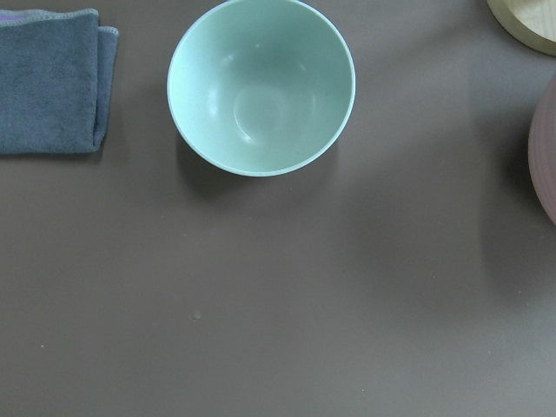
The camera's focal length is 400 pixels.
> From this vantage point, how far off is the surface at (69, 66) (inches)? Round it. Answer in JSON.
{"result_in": 14}
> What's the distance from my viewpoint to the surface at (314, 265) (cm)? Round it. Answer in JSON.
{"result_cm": 33}
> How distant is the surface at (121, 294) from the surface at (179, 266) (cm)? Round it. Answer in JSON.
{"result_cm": 5}
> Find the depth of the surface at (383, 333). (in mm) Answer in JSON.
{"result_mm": 320}
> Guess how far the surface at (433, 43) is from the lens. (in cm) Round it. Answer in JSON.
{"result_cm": 34}
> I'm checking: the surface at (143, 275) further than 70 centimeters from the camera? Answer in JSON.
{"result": false}
